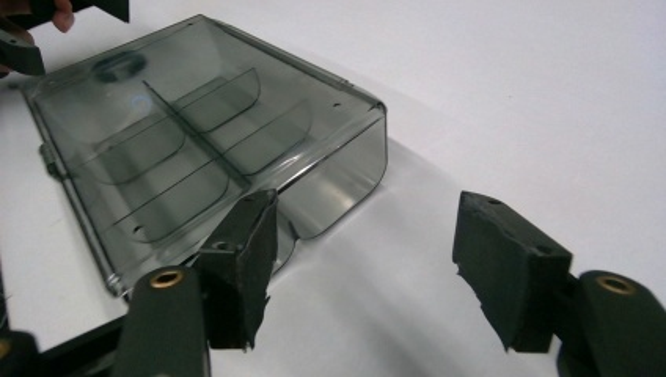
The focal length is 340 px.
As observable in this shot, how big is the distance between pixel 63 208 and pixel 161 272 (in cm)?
19.6

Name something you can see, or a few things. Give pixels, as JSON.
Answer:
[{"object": "box", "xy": [204, 134]}]

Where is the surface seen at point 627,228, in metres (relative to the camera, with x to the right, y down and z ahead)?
(0.128, 0.017, 0.147)

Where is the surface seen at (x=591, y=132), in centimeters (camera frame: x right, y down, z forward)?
(14.0, -3.0, 18.4)

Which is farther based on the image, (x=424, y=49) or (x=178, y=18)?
(x=178, y=18)

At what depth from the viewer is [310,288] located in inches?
6.00

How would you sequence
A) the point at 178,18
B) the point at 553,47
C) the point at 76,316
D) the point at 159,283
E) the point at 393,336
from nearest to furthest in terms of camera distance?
the point at 159,283 → the point at 393,336 → the point at 76,316 → the point at 553,47 → the point at 178,18

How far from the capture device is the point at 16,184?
0.234 meters

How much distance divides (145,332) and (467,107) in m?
0.208

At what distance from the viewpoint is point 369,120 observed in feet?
0.482

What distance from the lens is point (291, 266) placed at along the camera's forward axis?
6.33 inches

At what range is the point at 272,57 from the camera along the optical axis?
0.199 m

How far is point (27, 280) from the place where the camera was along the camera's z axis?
17.9 cm

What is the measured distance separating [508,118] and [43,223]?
0.286 m

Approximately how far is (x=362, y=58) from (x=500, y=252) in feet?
0.733

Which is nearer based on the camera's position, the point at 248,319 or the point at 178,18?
the point at 248,319

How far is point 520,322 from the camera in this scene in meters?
0.071

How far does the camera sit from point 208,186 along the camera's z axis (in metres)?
0.198
